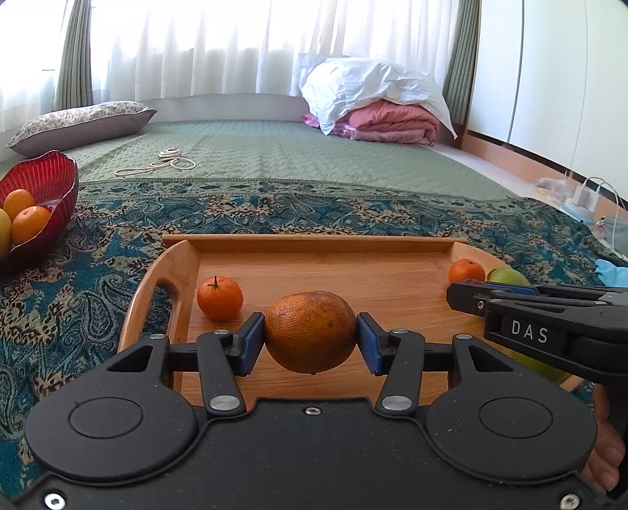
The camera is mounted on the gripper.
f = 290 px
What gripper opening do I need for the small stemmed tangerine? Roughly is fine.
4 cm
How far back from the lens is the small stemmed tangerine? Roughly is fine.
20 cm
